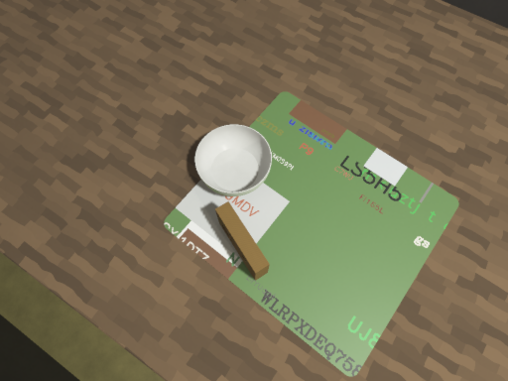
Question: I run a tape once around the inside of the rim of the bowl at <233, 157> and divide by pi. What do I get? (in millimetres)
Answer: 109

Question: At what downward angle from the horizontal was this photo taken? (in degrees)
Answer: 68

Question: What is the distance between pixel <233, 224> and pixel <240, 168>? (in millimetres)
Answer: 124

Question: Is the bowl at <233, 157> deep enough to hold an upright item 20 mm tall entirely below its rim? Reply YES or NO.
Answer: YES

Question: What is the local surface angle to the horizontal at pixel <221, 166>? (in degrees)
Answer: 0

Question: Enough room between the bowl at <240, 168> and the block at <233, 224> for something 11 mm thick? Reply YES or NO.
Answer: YES

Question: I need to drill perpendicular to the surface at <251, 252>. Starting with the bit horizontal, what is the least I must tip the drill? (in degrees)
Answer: 89

